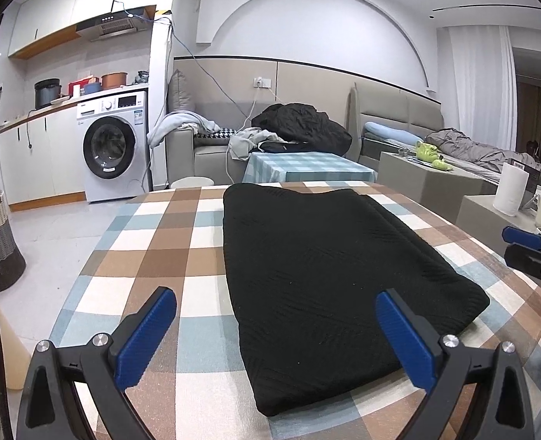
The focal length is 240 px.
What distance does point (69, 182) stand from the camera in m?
1.67

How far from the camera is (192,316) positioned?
0.22 m

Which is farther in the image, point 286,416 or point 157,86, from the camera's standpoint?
point 157,86

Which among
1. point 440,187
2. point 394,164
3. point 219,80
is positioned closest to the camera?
point 440,187

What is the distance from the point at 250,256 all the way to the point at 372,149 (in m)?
2.77

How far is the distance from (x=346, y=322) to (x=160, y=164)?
6.271 ft

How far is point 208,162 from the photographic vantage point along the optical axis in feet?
5.58

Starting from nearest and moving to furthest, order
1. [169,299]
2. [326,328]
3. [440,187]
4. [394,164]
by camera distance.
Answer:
[169,299] → [326,328] → [440,187] → [394,164]

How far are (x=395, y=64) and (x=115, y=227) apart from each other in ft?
11.61

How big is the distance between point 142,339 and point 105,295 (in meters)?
0.22

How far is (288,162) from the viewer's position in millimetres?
1438

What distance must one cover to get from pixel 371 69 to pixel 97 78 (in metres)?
3.11

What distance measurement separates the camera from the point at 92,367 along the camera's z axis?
0.05m

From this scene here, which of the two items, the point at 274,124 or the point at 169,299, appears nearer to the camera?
the point at 169,299

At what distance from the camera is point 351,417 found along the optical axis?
0.13 m

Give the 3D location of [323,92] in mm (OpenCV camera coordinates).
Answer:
(607, -1452, 2385)

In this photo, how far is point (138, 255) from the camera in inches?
12.27

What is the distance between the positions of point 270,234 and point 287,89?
2.41 metres

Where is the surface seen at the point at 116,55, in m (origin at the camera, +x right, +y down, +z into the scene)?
(-1.589, -1.705, 1.617)

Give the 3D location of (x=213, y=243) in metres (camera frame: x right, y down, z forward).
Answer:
(-0.088, 0.036, 0.358)

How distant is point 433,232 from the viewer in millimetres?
416

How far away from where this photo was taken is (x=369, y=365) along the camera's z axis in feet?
0.52

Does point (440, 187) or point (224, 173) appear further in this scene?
point (224, 173)
